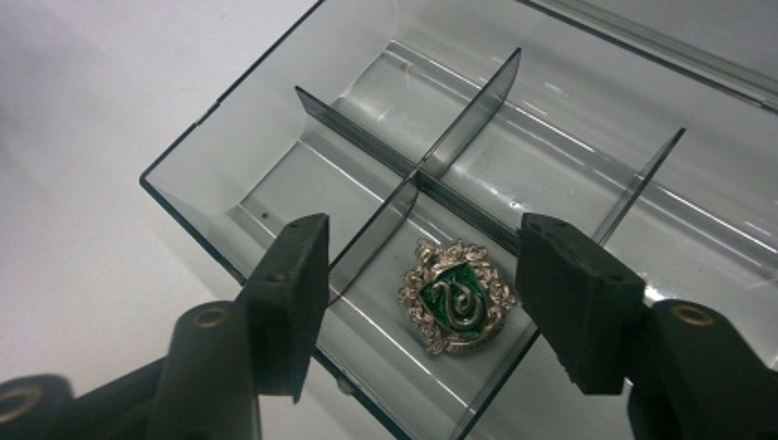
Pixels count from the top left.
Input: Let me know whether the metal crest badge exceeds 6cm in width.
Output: no
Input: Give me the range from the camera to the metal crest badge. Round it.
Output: 13cm
